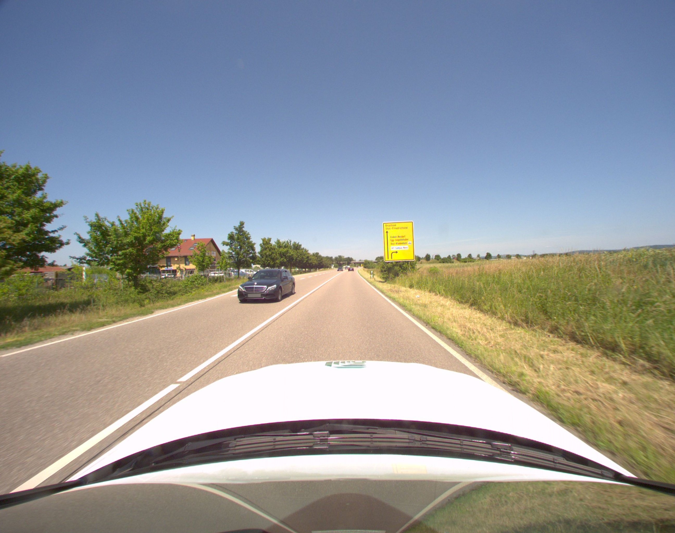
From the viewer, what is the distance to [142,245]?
49.7 ft

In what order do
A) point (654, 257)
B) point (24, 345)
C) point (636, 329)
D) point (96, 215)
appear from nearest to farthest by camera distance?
point (636, 329) → point (24, 345) → point (654, 257) → point (96, 215)

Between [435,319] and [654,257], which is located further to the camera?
[654,257]

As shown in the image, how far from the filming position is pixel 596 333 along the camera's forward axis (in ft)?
14.5

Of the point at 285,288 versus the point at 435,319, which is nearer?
the point at 435,319

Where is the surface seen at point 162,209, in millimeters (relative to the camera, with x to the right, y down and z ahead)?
(-11827, -3594, 16666)

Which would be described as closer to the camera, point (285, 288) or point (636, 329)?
point (636, 329)

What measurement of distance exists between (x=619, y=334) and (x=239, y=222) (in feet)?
120

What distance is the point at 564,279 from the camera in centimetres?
761

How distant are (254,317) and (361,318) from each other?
3.26 m

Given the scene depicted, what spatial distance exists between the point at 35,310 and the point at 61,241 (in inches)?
221

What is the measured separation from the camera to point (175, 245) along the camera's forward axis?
16817 millimetres

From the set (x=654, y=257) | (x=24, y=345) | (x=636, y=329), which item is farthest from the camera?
(x=654, y=257)

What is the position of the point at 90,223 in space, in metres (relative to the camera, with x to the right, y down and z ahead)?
(-14.15, -2.27, 14.18)

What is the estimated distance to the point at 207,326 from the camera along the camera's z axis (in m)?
6.55

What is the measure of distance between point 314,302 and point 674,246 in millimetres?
11054

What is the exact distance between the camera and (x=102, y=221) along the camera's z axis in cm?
1453

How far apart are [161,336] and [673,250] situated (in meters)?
14.4

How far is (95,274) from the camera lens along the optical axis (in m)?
22.2

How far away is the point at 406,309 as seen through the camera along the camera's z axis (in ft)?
28.5

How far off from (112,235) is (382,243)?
18967 mm

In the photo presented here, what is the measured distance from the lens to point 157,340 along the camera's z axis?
534 centimetres

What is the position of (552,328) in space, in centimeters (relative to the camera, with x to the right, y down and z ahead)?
(447, 133, 536)
